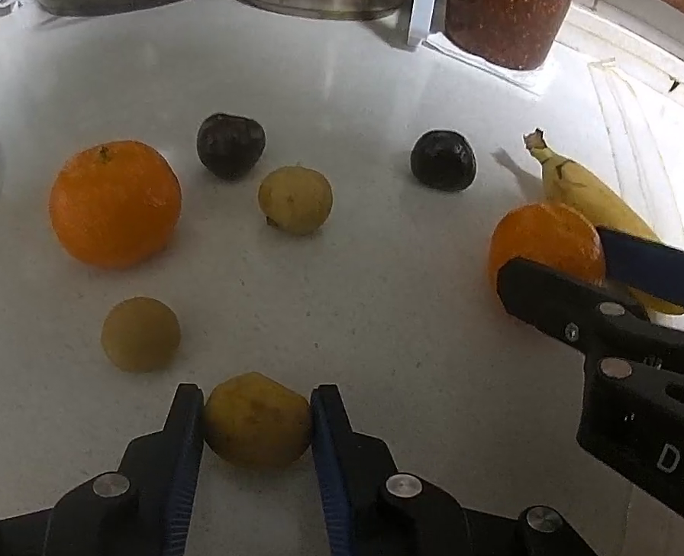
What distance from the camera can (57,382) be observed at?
0.411ft

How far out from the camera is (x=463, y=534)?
0.066 metres

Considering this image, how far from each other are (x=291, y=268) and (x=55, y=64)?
240 millimetres

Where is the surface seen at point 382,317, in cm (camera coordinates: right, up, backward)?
(1.4, -1.3, -16.1)

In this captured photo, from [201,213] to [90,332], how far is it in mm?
66

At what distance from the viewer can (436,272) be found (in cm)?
17.8

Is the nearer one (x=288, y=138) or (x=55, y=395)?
(x=55, y=395)

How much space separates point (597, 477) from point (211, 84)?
10.44 inches

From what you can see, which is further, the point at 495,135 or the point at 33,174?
the point at 495,135

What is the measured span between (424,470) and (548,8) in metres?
0.308

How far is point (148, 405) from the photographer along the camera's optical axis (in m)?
0.128

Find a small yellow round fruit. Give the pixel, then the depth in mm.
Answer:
(256,437), 106 mm

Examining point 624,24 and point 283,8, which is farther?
point 624,24

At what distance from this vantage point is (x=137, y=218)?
0.463 feet

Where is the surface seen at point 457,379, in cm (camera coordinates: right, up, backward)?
(3.9, -3.3, -15.0)

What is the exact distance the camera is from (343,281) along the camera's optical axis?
16.8 centimetres

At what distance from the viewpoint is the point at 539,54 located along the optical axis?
308 mm

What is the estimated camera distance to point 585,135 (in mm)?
275
